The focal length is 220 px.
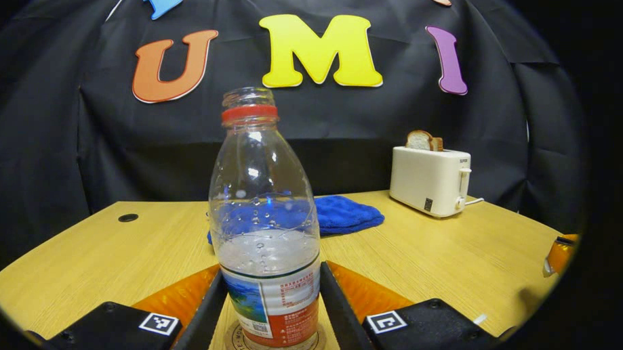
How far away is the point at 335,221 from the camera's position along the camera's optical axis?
1.224 ft

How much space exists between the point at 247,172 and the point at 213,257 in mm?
248

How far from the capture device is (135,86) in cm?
42.3

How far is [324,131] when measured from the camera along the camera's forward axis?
54.8cm

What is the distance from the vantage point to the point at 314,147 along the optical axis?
21.73 inches

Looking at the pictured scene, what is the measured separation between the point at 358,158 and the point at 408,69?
367 mm

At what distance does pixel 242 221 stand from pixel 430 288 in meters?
0.247

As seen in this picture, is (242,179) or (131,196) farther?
(131,196)

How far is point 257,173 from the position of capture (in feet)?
0.318

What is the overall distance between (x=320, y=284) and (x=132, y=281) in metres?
0.243

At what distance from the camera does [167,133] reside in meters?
0.468

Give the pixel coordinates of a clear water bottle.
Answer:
(264, 235)

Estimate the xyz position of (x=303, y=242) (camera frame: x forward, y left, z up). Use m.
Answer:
(0.104, 0.003, -0.039)

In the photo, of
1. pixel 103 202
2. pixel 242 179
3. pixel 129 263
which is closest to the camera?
pixel 242 179

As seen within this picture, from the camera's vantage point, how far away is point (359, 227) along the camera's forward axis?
1.241 ft

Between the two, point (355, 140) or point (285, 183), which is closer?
point (285, 183)

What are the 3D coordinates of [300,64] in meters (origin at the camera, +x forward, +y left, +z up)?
(0.514, 0.018, 0.342)

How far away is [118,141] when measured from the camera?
1.435 feet
